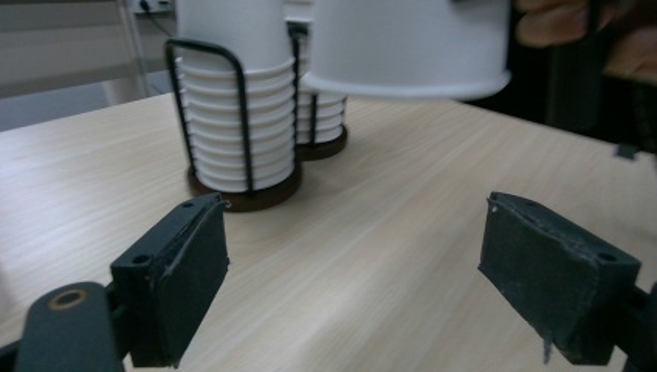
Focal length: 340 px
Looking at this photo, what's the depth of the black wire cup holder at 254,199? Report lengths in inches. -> Approx. 10.9 inches.
